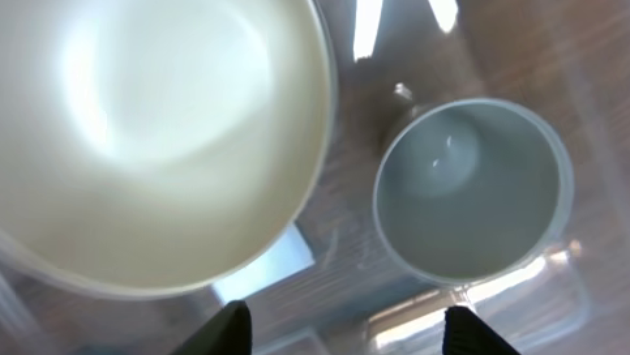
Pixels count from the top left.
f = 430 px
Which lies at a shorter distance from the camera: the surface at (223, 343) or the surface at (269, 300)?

the surface at (223, 343)

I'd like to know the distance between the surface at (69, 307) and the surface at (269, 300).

13.7 cm

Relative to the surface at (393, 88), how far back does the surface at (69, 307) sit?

7.0 cm

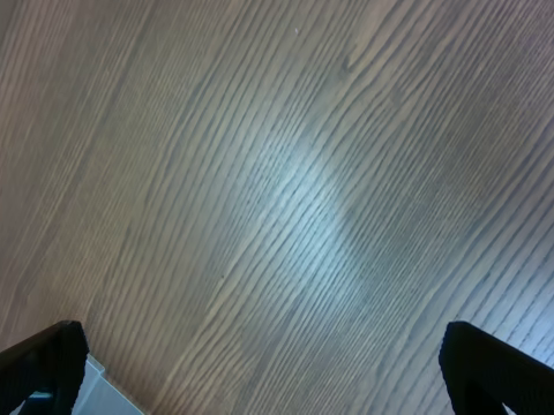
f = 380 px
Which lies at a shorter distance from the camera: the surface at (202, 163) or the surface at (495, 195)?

the surface at (495, 195)

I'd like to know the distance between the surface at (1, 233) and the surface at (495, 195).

53.2 cm

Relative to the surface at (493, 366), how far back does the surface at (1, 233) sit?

36.4 cm

